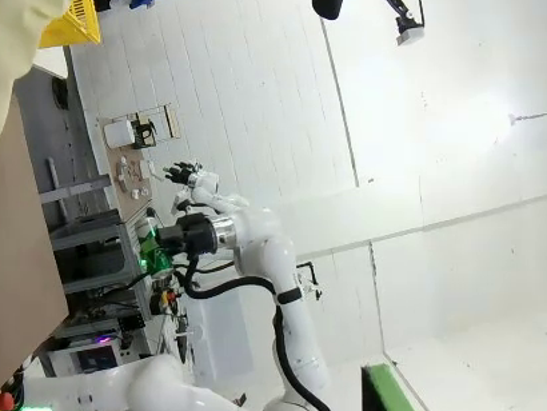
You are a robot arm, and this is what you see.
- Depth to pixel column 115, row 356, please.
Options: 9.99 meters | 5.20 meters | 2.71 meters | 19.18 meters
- 2.71 meters
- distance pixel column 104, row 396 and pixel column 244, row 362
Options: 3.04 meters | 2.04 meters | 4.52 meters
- 2.04 meters
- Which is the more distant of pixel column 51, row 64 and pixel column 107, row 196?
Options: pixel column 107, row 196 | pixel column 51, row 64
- pixel column 107, row 196
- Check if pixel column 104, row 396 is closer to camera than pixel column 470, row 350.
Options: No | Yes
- Yes
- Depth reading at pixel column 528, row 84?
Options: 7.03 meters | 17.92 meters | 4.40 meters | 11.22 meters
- 4.40 meters
